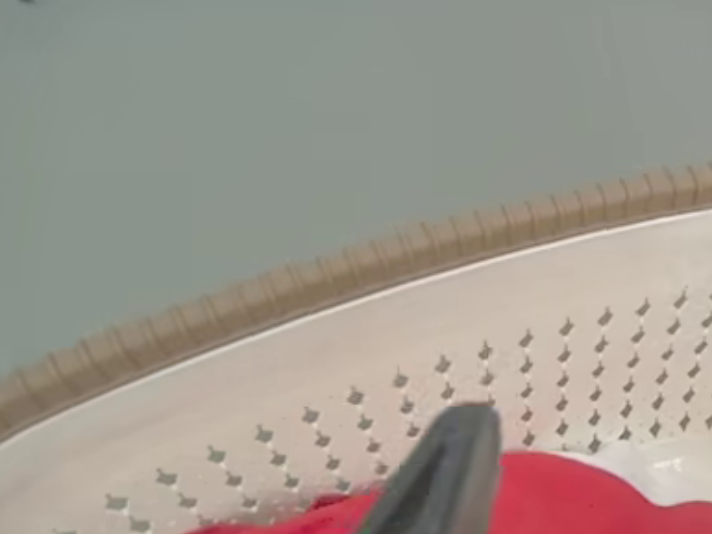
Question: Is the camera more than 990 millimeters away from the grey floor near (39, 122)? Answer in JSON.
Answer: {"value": false}

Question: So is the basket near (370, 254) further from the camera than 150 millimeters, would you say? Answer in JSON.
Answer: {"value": true}

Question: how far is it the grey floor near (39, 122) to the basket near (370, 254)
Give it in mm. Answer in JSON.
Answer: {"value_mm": 266}

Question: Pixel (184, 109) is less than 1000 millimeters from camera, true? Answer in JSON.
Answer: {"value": true}

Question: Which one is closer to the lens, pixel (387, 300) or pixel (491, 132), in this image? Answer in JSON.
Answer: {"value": "pixel (387, 300)"}

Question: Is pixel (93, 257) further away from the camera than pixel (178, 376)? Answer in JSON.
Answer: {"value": true}

